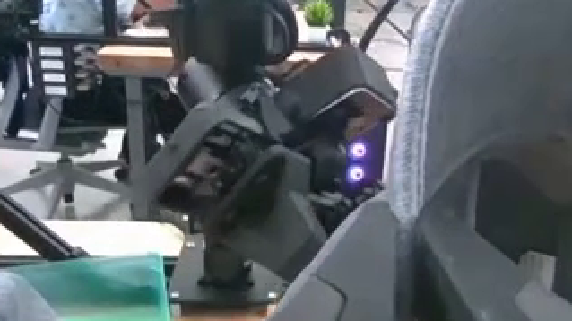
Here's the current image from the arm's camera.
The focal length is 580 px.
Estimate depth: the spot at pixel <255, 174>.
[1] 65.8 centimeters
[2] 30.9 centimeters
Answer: [2] 30.9 centimeters
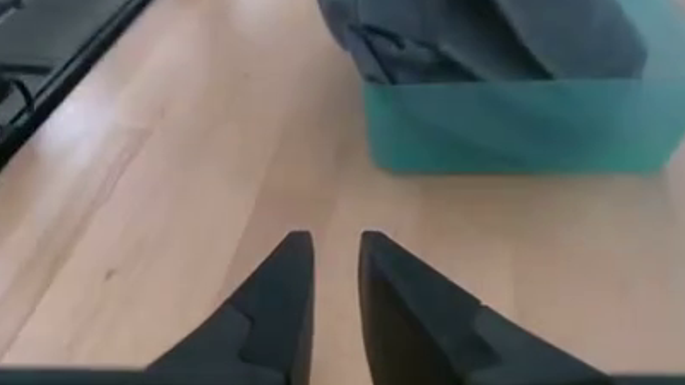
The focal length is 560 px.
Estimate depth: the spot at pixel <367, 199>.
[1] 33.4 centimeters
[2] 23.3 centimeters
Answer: [1] 33.4 centimeters
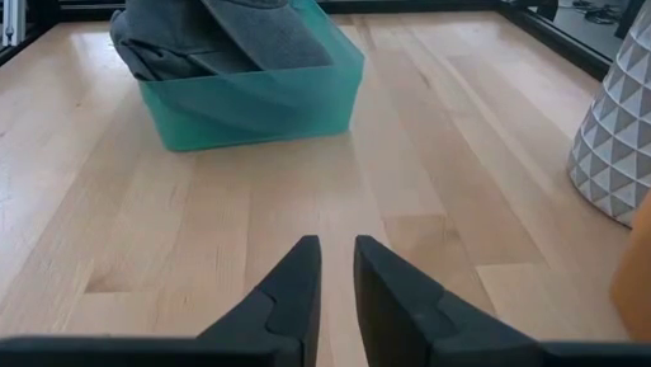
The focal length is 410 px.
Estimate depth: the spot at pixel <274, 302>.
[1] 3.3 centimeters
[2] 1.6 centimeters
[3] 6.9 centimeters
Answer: [3] 6.9 centimeters
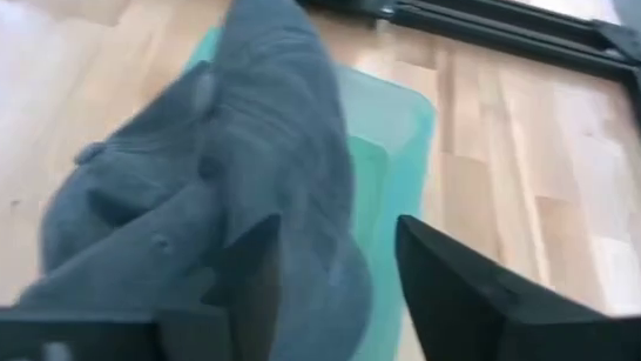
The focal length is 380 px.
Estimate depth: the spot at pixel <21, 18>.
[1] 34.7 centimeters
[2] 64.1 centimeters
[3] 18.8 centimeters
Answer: [1] 34.7 centimeters
